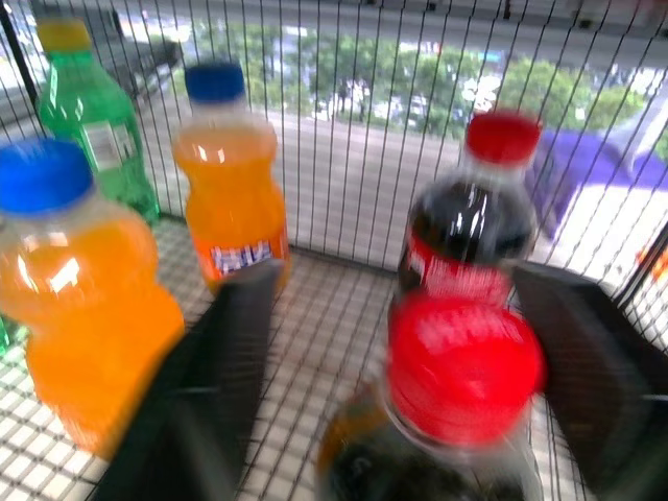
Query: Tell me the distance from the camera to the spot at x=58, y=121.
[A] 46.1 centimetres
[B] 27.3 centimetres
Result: B
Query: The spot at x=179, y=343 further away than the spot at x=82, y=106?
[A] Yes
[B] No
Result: B
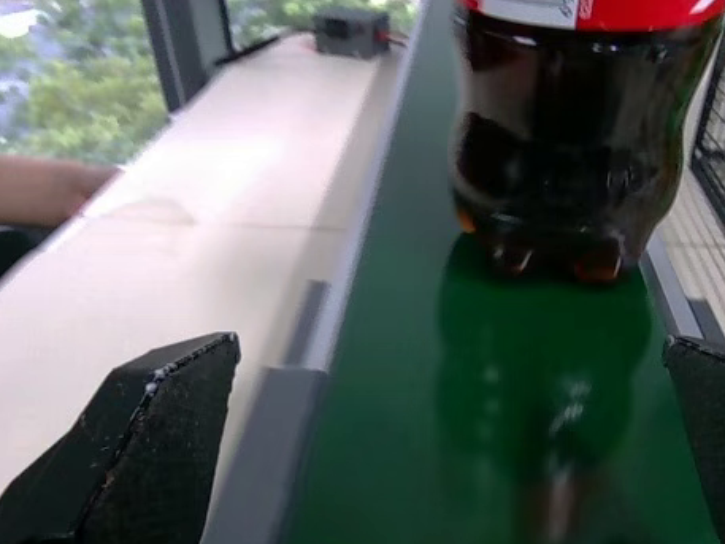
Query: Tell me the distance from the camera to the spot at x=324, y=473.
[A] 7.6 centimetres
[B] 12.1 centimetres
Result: B
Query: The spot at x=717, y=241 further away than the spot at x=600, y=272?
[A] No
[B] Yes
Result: B
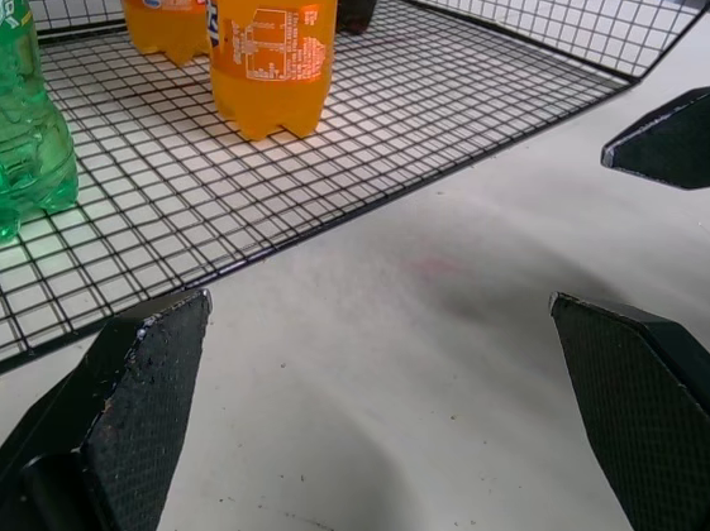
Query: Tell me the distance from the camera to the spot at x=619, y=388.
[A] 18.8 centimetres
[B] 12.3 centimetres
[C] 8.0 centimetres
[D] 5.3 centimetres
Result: C
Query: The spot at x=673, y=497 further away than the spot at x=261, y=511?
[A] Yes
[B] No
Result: B
